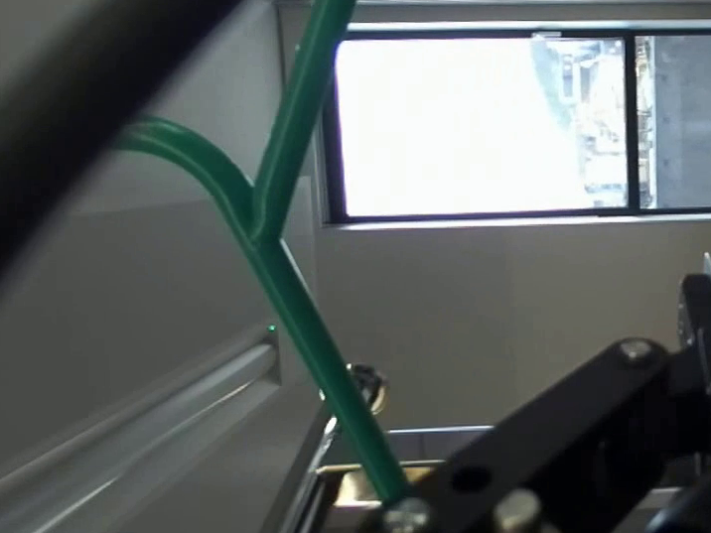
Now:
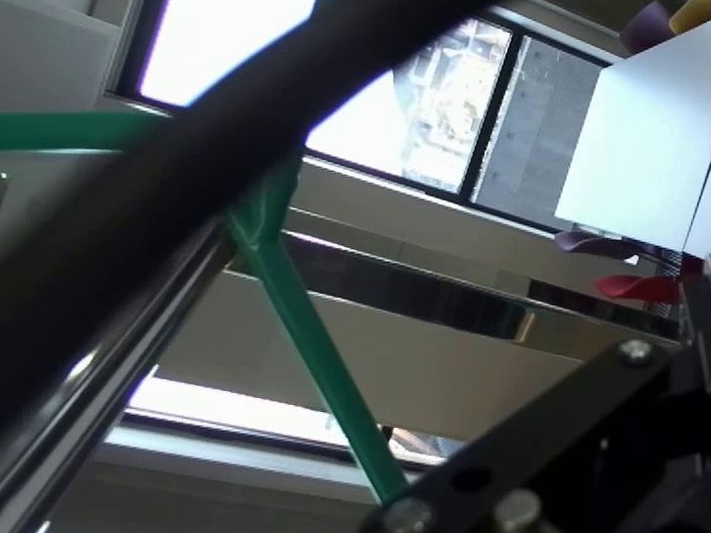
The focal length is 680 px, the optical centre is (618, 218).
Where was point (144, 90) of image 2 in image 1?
[350, 211]
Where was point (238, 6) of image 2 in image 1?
[392, 112]
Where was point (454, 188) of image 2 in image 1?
[624, 197]
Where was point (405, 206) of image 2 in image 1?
[583, 235]
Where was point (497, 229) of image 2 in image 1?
[674, 227]
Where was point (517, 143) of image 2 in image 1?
[665, 138]
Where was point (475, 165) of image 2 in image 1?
[633, 171]
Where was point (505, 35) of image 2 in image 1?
[618, 42]
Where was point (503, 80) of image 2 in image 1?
[631, 85]
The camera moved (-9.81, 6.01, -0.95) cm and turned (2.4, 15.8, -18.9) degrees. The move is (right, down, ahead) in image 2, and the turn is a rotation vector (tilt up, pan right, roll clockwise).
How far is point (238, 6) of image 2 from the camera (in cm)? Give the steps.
Match in image 1: (392, 112)
Lens distortion: small
Without the rotation = (392, 112) rotated by (-2.4, -15.8, 18.9) degrees = (214, 19)
Parallax in x = 214 − 238 = -24 px
Pixels from centre = 214 − 618 = -404 px
Depth = (focal length × move right − pixels from centre × move ahead) ÷ parallax = (680 × (-9.81) − (-404) × (-0.95)) ÷ (-24) = (-6670.8 − 383.8) ÷ (-24) = -7054.6 ÷ (-24) = 293.9 cm
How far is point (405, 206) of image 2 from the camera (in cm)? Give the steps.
Match in image 1: (583, 235)
Lens distortion: small
Without the rotation = (583, 235) rotated by (-2.4, -15.8, 18.9) degrees = (382, 220)
Parallax in x = 382 − 405 = -23 px
Pixels from centre = 382 − 618 = -236 px
Depth = (focal length × move right − pixels from centre × move ahead) ÷ parallax = (680 × (-9.81) − (-236) × (-0.95)) ÷ (-23) = (-6670.8 − 224.2) ÷ (-23) = -6895 ÷ (-23) = 299.8 cm
